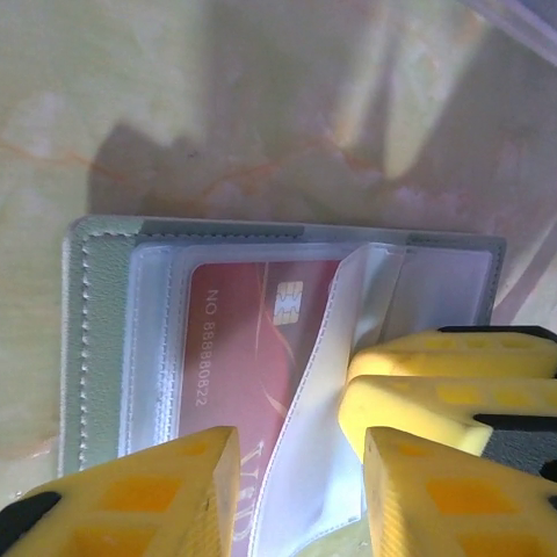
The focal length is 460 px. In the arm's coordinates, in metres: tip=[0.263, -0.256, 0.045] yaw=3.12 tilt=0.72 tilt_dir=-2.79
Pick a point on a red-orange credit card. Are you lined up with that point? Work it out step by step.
Red-orange credit card: pixel (244, 337)
Spot straight below the gripper: (244, 380)
Error right in the picture ≈ 0.001 m
Error up in the picture ≈ 0.012 m
Picture right, in the arm's axes = (cos(yaw), sin(yaw)) = (cos(3.12), sin(3.12)) = (-1.000, 0.022)
Picture up, in the arm's axes = (-sin(yaw), cos(yaw)) = (-0.022, -1.000)
Move = error right × picture right + error up × picture up = 0.001 × (-1.000, 0.022) + 0.012 × (-0.022, -1.000) = (-0.001, -0.012) m
Target = tip + move = (0.263, -0.256) + (-0.001, -0.012) = (0.262, -0.268) m
Distance to move = √((-0.001)² + (-0.012)²) = 0.012 m
Lined up (within 0.02 m)? 0.012 < 0.02, so yes
